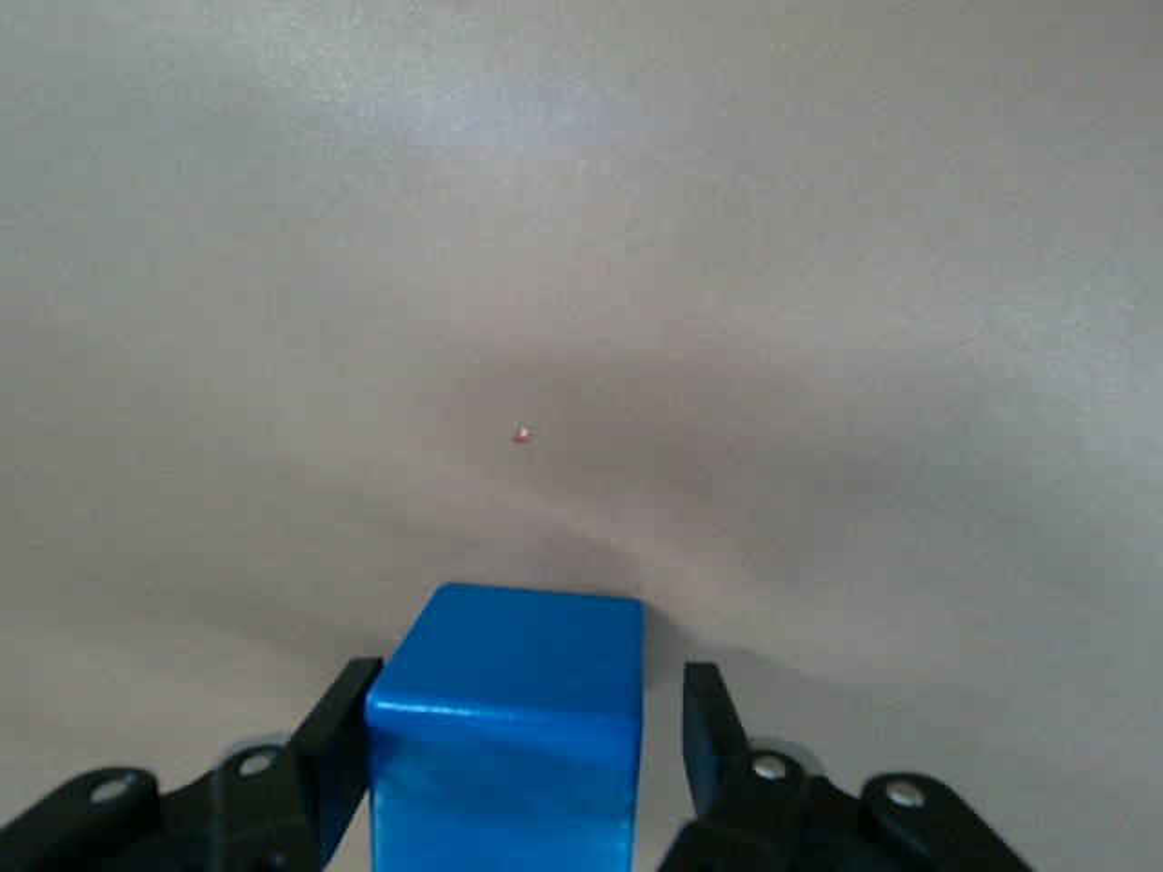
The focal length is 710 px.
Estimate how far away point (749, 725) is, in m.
0.176
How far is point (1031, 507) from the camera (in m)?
0.157
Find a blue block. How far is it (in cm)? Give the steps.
Position in the image: (502, 713)
Endpoints: (369, 727), (640, 727)
Apparent size = 640 − 369 = 271 px
Physical size ≈ 4.8 cm
Depth = focal length × physical size ÷ apparent size = 710 × 4.8 ÷ 271 = 12.6 cm
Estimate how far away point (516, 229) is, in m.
0.150
